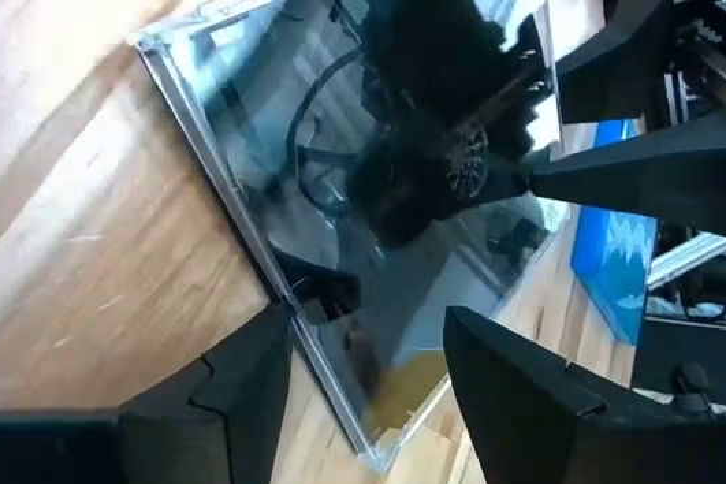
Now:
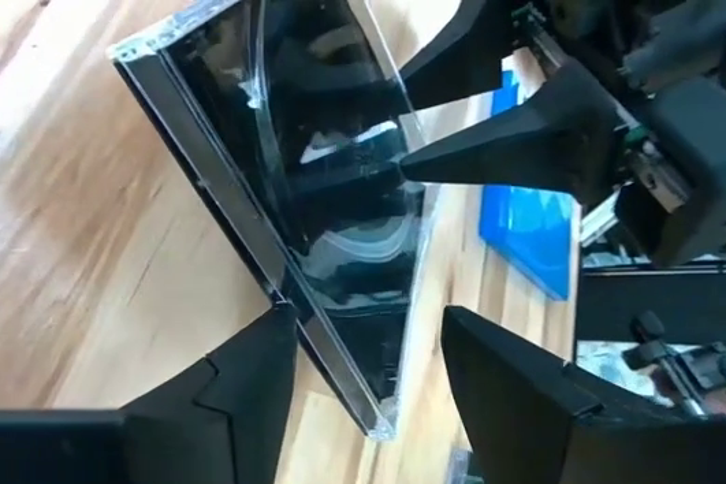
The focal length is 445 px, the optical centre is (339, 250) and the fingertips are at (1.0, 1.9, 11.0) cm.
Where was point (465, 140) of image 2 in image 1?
[626, 148]
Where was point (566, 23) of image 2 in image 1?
out of view
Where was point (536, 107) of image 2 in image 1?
out of view
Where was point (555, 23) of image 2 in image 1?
out of view
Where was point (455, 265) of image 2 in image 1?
[546, 299]
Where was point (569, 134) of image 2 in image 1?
out of view
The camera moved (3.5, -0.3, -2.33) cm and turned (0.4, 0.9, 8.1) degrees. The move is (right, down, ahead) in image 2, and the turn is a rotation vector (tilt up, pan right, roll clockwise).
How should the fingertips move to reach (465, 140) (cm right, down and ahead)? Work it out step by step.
Same point in image 1: (626, 148)
Lens distortion: small
Without the rotation = (626, 148) rotated by (-0.4, -0.9, -8.1) degrees = (599, 114)
Disparity in x = 599 − 465 = 134 px
Pixels from centre = 599 − 339 = 260 px
Depth = (focal length × move right − pixels from centre × move ahead) ÷ disparity = (445 × 3.5 − 260 × (-2.33)) ÷ 134 = (1557.5 − (-605.8)) ÷ 134 = 2163.3 ÷ 134 = 16.1 cm
Right of the camera = (x − centre x) × depth ÷ focal length = (465 − 339) × 16.1 ÷ 445 = 4.6 cm
Down from the camera = (y − centre y) × depth ÷ focal length = (140 − 250) × 16.1 ÷ 445 = -4.0 cm
Offset = (right, down, depth) − fingertips = (4.6, -4.0, 16.1) − (1.0, 1.9, 11.0) = (3.6, -5.9, 5.1) cm
Would closing now pinch that exact spot? no
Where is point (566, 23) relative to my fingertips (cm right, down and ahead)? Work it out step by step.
Same point in image 1: out of view, so can't triangulate
Depth ≈ 15.9 cm
Right of the camera = (x − centre x) × depth ÷ focal length = (566 − 339) × 15.9 ÷ 445 = 8.1 cm
Down from the camera = (y − centre y) × depth ÷ focal length = (23 − 250) × 15.9 ÷ 445 = -8.1 cm
Offset = (right, down, depth) − fingertips = (8.1, -8.1, 15.9) − (1.0, 1.9, 11.0) = (7.1, -10.0, 4.9) cm
Would closing now pinch that exact spot? no
